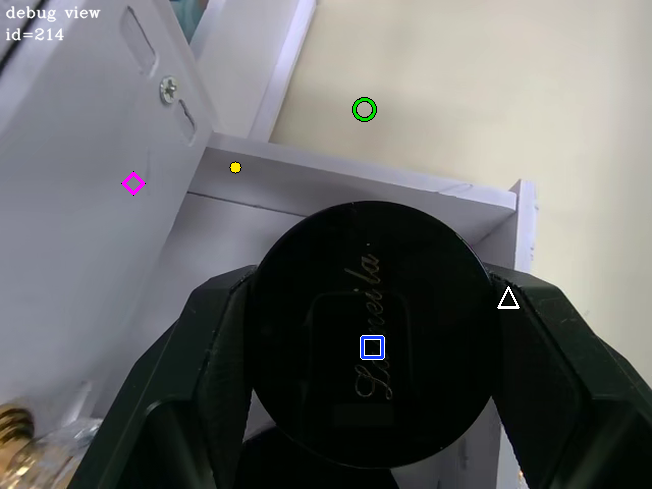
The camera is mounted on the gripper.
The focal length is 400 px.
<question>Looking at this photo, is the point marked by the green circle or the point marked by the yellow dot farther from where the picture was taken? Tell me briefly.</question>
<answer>The point marked by the green circle.</answer>
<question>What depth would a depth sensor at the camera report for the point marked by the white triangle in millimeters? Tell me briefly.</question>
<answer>The depth is 74mm.</answer>
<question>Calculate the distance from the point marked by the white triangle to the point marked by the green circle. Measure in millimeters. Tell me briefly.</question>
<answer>Approximately 148mm.</answer>
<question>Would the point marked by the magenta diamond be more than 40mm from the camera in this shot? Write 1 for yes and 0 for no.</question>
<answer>1</answer>
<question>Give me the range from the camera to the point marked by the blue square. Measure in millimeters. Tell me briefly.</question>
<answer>I'd say 80mm.</answer>
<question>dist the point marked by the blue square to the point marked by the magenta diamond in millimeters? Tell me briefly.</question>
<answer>My estimate is 61mm.</answer>
